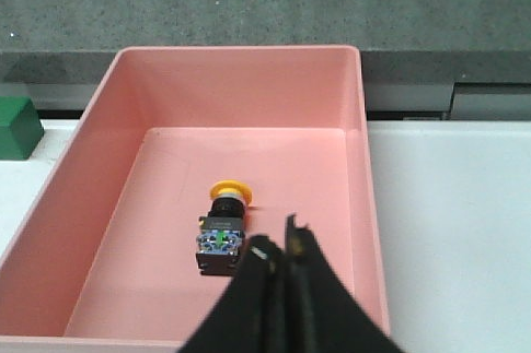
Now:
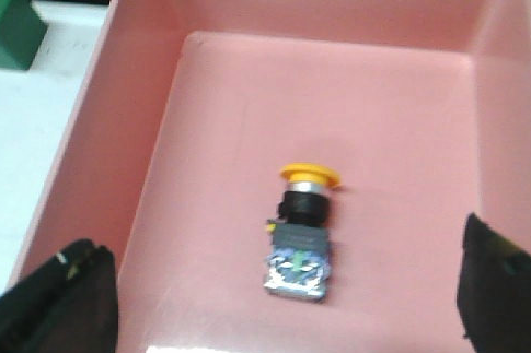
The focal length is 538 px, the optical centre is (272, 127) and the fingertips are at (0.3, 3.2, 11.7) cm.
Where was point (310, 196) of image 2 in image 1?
[230, 199]
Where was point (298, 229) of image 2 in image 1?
[220, 219]
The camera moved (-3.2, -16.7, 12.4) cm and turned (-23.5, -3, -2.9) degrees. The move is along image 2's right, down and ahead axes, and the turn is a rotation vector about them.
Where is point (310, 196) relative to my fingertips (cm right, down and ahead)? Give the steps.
Match in image 1: (230, 199)
Lens distortion: small
Corrected for the turn = (230, 199) rotated by (23.5, 3, 2.9) degrees = (260, -27)
Parallax in y = -27 − 196 = -223 px
Pixels from centre = -27 − 127 = -154 px
Depth = (focal length × move down − pixels from centre × move ahead) / parallax = (538 × (-16.7) − (-154) × 12.4) / (-223) = (-8984.6 − (-1909.6)) / (-223) = -7075 / (-223) = 31.7 cm
Right of the camera = (x − centre x) × depth / focal length = (310 − 272) × 31.7 / 538 = 2.2 cm
Down from the camera = (y − centre y) × depth / focal length = (196 − 127) × 31.7 / 538 = 4.1 cm
Offset = (right, down, depth) − fingertips = (2.2, 4.1, 31.7) − (0.3, 3.2, 11.7) = (1.9, 0.9, 20.0) cm
Between the fingers? no
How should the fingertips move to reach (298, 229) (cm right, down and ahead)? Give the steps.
Match in image 1: (220, 219)
Lens distortion: small
Corrected for the turn = (220, 219) rotated by (23.5, 3, 2.9) degrees = (249, -7)
Parallax in y = -7 − 229 = -236 px
Pixels from centre = -7 − 127 = -134 px
Depth = (focal length × move down − pixels from centre × move ahead) / parallax = (538 × (-16.7) − (-134) × 12.4) / (-236) = (-8984.6 − (-1661.6)) / (-236) = -7323 / (-236) = 31.0 cm
Right of the camera = (x − centre x) × depth / focal length = (298 − 272) × 31.0 / 538 = 1.5 cm
Down from the camera = (y − centre y) × depth / focal length = (229 − 127) × 31.0 / 538 = 5.9 cm
Offset = (right, down, depth) − fingertips = (1.5, 5.9, 31.0) − (0.3, 3.2, 11.7) = (1.2, 2.7, 19.3) cm
Between the fingers? no
